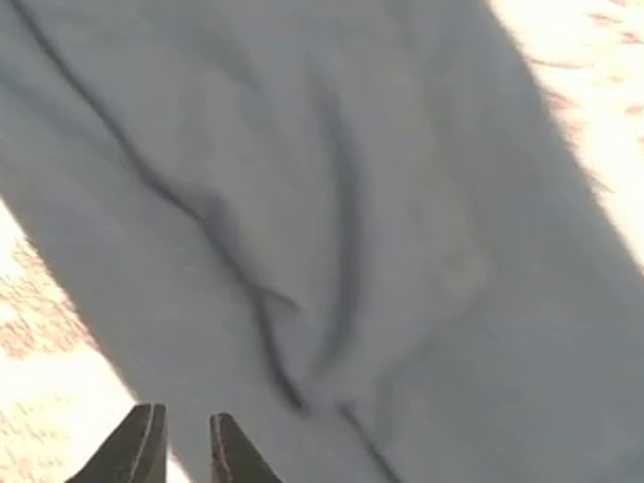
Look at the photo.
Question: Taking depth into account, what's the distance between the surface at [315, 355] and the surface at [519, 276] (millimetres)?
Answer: Best guess: 94 millimetres.

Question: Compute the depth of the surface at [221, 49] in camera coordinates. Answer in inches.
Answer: It's about 12.1 inches away.

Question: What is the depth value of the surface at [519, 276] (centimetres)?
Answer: The depth is 34.7 centimetres.

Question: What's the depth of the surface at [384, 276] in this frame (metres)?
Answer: The depth is 0.323 metres.

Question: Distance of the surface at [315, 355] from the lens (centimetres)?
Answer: It's 30.8 centimetres away.

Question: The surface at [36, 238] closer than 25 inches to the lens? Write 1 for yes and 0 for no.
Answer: 1

